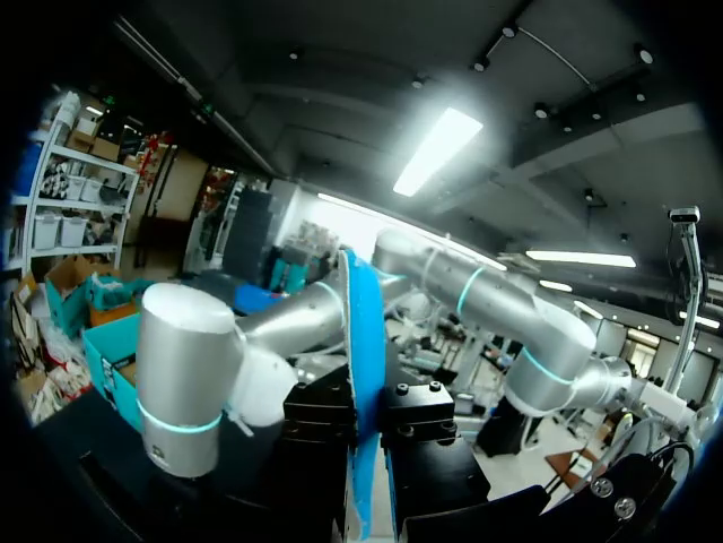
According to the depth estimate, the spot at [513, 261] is 456 centimeters from the camera.
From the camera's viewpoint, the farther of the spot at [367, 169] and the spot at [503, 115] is the spot at [367, 169].
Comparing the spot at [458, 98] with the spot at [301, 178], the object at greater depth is the spot at [301, 178].
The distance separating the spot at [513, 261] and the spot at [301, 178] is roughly 496 centimeters.
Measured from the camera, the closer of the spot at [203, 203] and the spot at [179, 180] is the spot at [179, 180].
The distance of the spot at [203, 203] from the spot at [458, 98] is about 429 centimeters.
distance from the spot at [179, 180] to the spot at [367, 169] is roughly 348 centimeters
